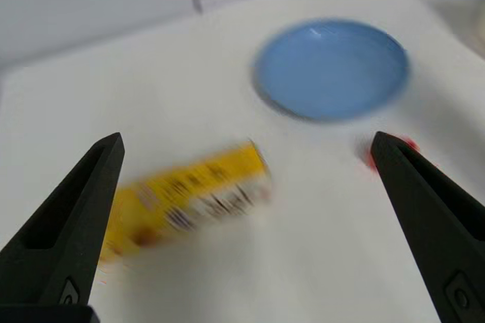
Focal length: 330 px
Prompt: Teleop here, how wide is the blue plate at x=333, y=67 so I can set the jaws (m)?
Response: Close to 0.198 m.

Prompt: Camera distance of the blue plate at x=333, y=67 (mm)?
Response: It's roughly 469 mm from the lens.

